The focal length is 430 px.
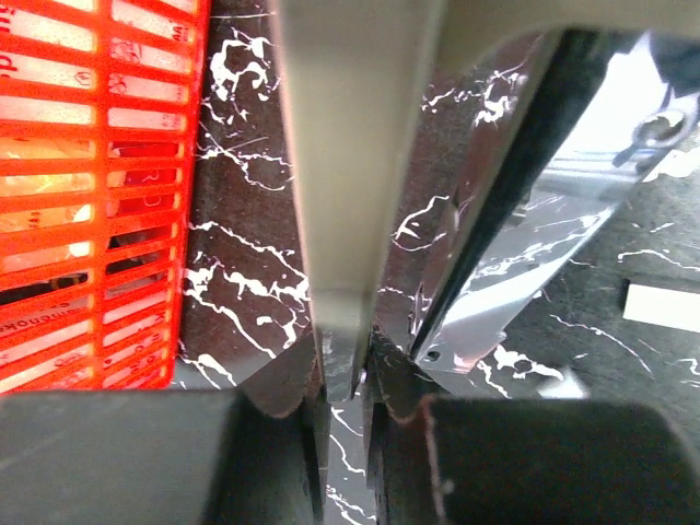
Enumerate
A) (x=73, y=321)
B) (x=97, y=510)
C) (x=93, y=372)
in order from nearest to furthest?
(x=97, y=510) → (x=73, y=321) → (x=93, y=372)

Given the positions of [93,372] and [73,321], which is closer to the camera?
[73,321]

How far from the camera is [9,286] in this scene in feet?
0.589

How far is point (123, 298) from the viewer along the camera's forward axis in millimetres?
234

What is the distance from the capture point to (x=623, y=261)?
0.486ft

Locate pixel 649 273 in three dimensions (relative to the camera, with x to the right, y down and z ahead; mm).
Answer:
(102, 3, 145)

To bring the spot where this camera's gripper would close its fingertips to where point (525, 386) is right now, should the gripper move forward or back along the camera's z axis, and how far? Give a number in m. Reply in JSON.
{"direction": "forward", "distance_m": 0.026}

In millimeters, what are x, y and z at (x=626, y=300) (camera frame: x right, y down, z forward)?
(97, 12, 150)

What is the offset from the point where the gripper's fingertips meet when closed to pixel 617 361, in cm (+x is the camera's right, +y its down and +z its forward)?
(10.0, 1.6, 0.6)

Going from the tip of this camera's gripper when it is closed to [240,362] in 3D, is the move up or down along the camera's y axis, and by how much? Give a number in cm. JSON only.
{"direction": "down", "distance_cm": 4.1}

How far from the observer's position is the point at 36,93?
0.538ft

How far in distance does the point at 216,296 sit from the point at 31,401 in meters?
0.244

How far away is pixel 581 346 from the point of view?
16.1cm

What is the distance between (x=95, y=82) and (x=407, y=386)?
18.7 centimetres

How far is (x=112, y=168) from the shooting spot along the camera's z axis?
0.661 feet

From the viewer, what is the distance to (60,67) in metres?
0.168

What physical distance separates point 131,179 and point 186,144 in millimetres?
38

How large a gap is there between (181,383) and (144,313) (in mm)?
80

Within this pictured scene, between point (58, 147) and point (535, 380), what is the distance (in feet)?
0.722

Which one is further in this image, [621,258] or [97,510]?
[621,258]

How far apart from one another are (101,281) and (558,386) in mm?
220

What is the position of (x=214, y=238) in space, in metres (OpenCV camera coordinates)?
(-0.083, -0.017, 0.260)

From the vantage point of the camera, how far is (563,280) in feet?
0.523

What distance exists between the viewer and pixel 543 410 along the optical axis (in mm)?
33

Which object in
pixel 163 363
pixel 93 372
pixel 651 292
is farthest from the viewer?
pixel 163 363

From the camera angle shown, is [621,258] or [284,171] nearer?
[621,258]

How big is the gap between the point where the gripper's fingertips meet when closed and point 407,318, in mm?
58
